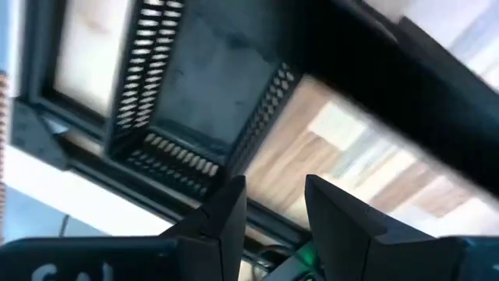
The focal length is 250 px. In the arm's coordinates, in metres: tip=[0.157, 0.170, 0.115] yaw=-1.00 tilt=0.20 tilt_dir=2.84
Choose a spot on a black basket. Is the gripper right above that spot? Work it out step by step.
Black basket: at (205, 87)
Going straight down, the gripper lands at: (283, 114)
Offset right in the image ≈ -0.071 m
Offset up in the image ≈ 0.009 m
Image right, in the arm's axes = (cos(yaw), sin(yaw)) = (cos(-1.00), sin(-1.00)) = (0.540, -0.841)
Image up, in the arm's axes = (-sin(yaw), cos(yaw)) = (0.841, 0.540)
Move = offset right × image right + offset up × image up = -0.071 × (0.540, -0.841) + 0.009 × (0.841, 0.540) = (-0.031, 0.065) m
Goal = tip + move = (0.157, 0.170) + (-0.031, 0.065) = (0.126, 0.235) m
Distance to move = √((-0.031)² + 0.065²) = 0.072 m
Lined up (within 0.02 m)? 0.072 ≥ 0.02, so no
